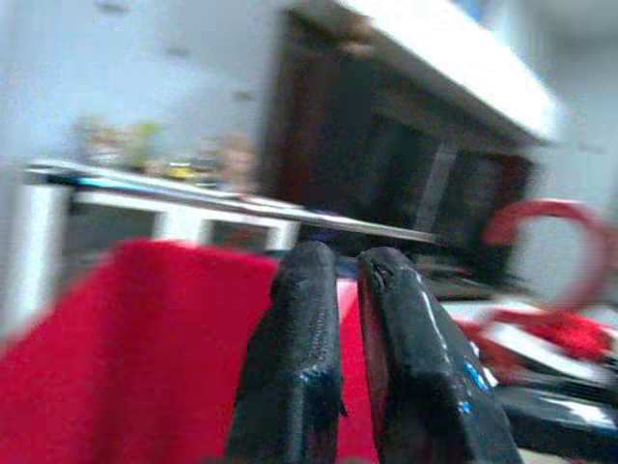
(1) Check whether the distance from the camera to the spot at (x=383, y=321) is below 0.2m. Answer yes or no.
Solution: Yes
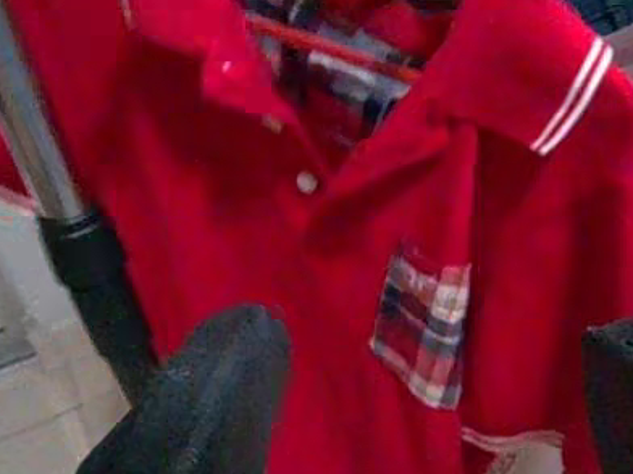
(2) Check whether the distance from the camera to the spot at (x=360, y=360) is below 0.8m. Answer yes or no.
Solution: Yes
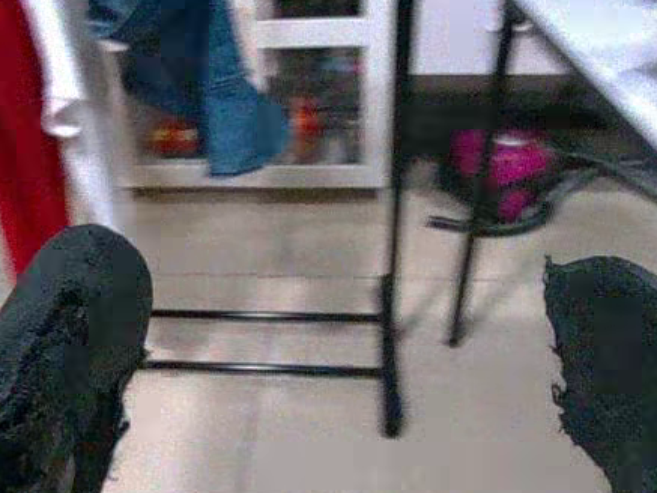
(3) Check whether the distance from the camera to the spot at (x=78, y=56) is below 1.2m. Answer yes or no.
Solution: Yes
